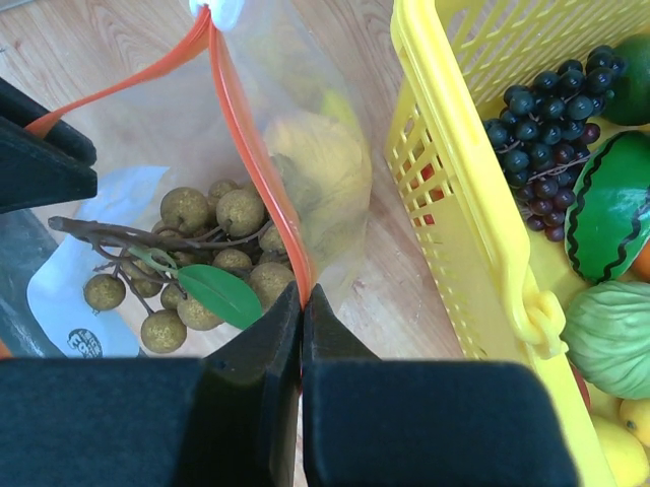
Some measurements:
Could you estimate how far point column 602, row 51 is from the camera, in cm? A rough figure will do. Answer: 33 cm
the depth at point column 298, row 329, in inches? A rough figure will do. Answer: 4 in
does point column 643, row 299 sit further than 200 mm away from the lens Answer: yes
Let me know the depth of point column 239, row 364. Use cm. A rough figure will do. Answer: 7 cm
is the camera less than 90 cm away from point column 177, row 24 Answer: yes
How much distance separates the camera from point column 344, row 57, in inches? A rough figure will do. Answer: 15 in
